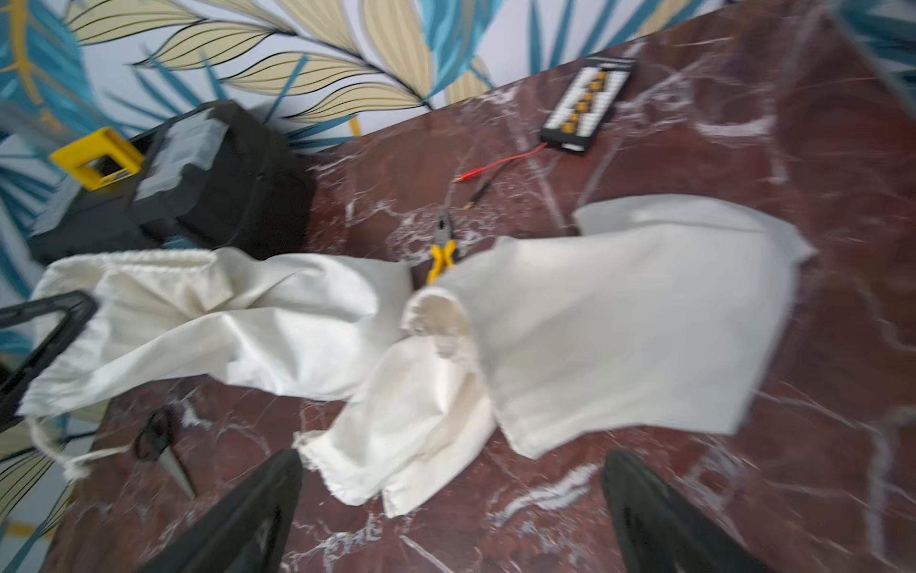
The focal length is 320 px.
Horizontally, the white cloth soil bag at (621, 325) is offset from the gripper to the right.
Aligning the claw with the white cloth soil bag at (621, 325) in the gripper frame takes 4.2in right and 1.0in down.
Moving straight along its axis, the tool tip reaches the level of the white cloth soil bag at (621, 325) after 4.3in.
